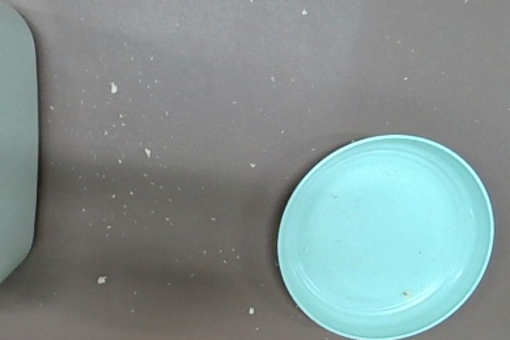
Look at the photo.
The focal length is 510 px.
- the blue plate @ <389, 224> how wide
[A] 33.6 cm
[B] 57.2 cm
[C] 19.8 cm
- C
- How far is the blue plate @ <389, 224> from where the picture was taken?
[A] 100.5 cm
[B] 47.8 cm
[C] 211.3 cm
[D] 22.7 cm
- B
